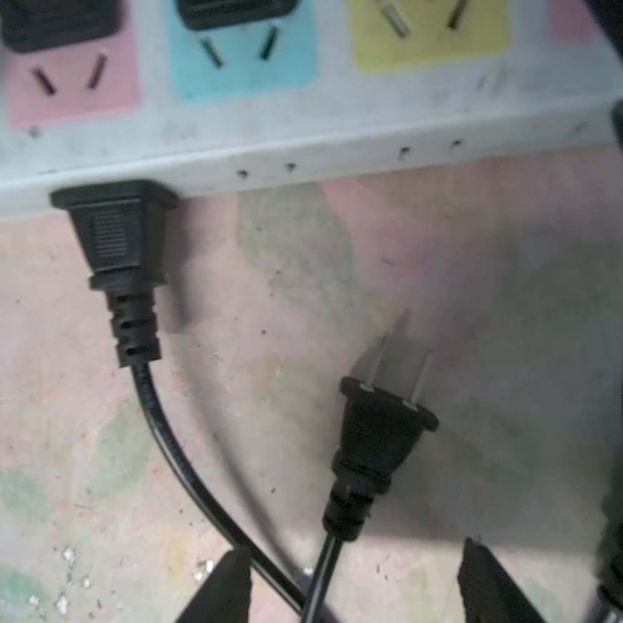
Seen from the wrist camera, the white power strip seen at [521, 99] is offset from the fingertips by 3.7 centimeters to the right.
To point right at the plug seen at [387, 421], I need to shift 1.1 centimeters to the right and 1.6 centimeters up.
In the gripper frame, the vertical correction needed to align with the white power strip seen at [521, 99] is 8.7 centimeters up.
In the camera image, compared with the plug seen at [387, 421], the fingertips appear lower.
